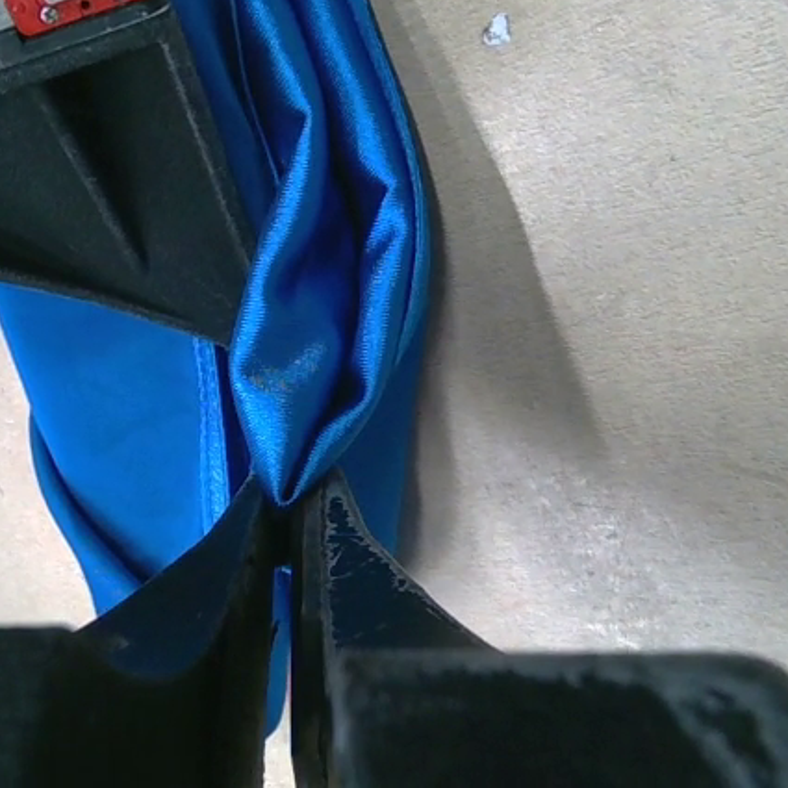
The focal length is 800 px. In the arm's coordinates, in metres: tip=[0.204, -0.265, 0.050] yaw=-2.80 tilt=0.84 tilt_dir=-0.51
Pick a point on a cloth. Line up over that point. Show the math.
Cloth: pixel (169, 416)
Spot straight below the gripper: (377, 446)
Offset right in the picture: about -0.070 m
Offset up in the picture: about -0.009 m, after correcting for the viewing angle (in raw pixels, the point is above the landing spot)
Picture right, in the arm's axes = (cos(yaw), sin(yaw)) = (cos(-2.80), sin(-2.80)) = (-0.942, -0.335)
Picture up, in the arm's axes = (-sin(yaw), cos(yaw)) = (0.335, -0.942)
Move = offset right * picture right + offset up * picture up = -0.070 * (-0.942, -0.335) + (-0.009) * (0.335, -0.942) = (0.063, 0.032) m
New position = tip + move = (0.204, -0.265) + (0.063, 0.032) = (0.267, -0.233) m
Length of the move = sqrt(0.063^2 + 0.032^2) = 0.071 m
Already lined up (within 0.02 m)? 0.071 >= 0.02, so no
